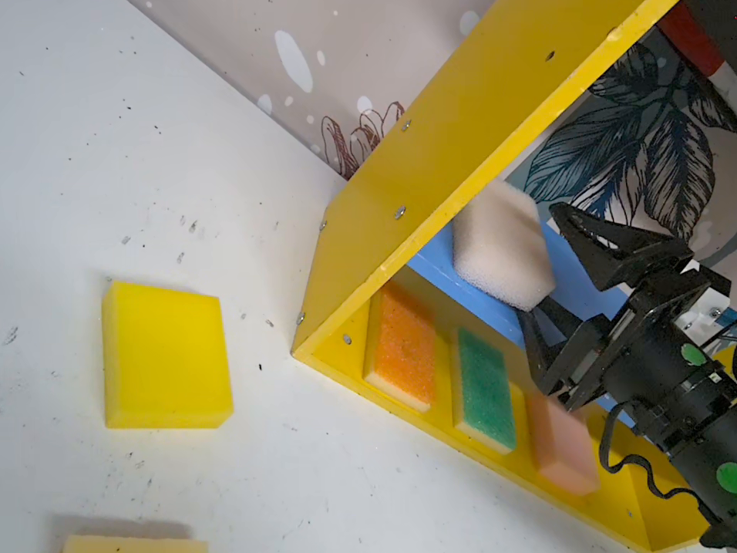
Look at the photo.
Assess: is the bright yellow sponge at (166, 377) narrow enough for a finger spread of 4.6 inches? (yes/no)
Yes.
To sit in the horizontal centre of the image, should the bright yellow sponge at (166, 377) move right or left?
Right.
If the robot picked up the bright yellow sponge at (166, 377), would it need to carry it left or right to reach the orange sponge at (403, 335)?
Right.
